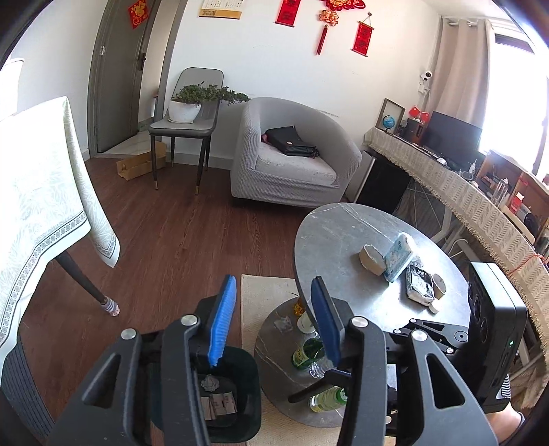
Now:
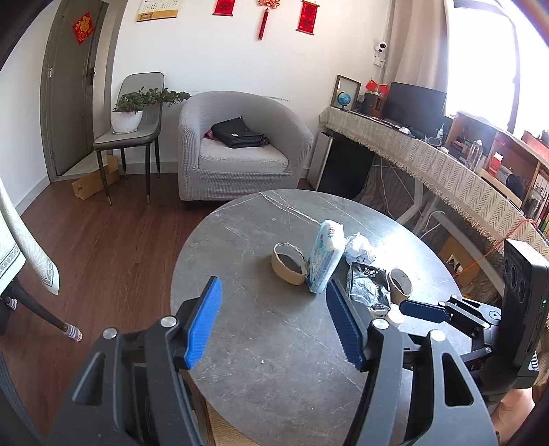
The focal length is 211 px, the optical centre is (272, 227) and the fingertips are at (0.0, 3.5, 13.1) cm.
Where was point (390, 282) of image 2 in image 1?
[433, 282]
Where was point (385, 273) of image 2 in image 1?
[430, 276]
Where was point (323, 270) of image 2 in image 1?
[400, 265]
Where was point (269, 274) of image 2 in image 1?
[360, 266]
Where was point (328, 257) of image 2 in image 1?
[406, 256]
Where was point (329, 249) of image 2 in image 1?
[408, 251]
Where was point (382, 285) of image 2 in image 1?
[428, 283]
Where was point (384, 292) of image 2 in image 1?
[430, 288]
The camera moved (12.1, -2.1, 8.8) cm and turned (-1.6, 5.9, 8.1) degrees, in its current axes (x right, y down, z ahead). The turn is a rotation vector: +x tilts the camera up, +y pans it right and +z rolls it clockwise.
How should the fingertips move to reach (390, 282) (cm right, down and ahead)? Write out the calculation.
Same point in image 1: (433, 282)
Lens distortion: too large to triangulate
Estimated depth ≈ 24.6 cm
Right of the camera ≈ 15.9 cm
Down from the camera ≈ 7.4 cm
From the fingertips = (right, down, depth) − fingertips = (15.9, 7.4, 24.6) − (0.0, 3.5, 13.1) = (15.9, 3.9, 11.5) cm
Between the fingers? no
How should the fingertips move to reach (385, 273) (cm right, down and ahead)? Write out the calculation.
Same point in image 1: (430, 276)
Lens distortion: too large to triangulate
Estimated depth ≈ 25.2 cm
Right of the camera ≈ 15.2 cm
Down from the camera ≈ 6.3 cm
From the fingertips = (right, down, depth) − fingertips = (15.2, 6.3, 25.2) − (0.0, 3.5, 13.1) = (15.2, 2.8, 12.1) cm
Between the fingers? no
